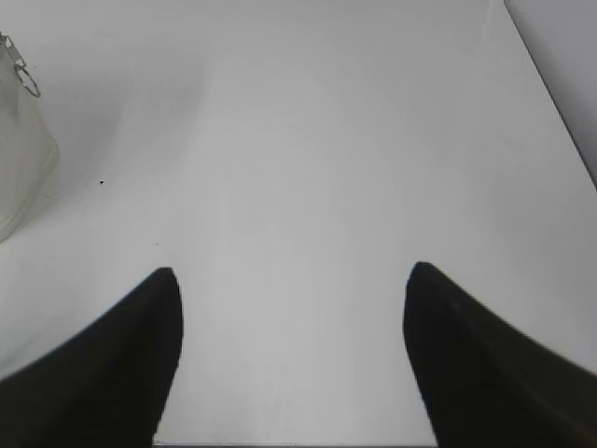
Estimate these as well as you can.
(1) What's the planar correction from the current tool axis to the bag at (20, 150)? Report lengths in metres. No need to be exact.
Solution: Shift 0.21 m to the left and 0.04 m down.
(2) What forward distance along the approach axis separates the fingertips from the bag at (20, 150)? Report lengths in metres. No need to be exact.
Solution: Still 0.25 m.
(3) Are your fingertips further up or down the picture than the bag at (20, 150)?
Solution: In the picture, the fingertips appear further down.
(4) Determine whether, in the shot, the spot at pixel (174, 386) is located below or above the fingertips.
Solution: The spot at pixel (174, 386) appears below the fingertips in the shot.
